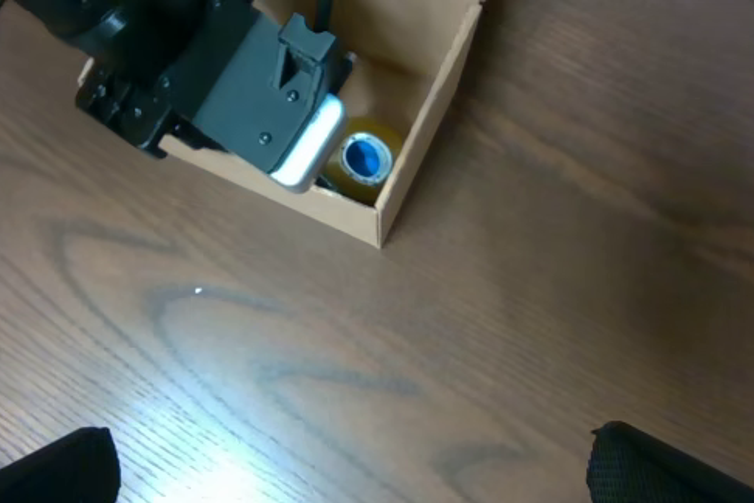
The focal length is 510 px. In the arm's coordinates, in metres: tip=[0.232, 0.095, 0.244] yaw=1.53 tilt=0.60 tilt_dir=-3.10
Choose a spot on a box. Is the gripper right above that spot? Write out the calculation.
Box: pixel (408, 36)
Going straight down, the gripper lands at: (370, 391)
Error right in the image ≈ 0.027 m
Error up in the image ≈ 0.232 m
Image right, in the arm's axes = (cos(yaw), sin(yaw)) = (cos(1.53), sin(1.53)) = (0.041, 0.999)
Image up, in the arm's axes = (-sin(yaw), cos(yaw)) = (-0.999, 0.041)
Move = error right × image right + error up × image up = 0.027 × (0.041, 0.999) + 0.232 × (-0.999, 0.041) = (-0.231, 0.036) m
Target = tip + move = (0.232, 0.095) + (-0.231, 0.036) = (0.001, 0.131) m
Distance to move = √((-0.231)² + 0.036²) = 0.234 m
Lined up (within 0.02 m)? 0.234 ≥ 0.02, so no
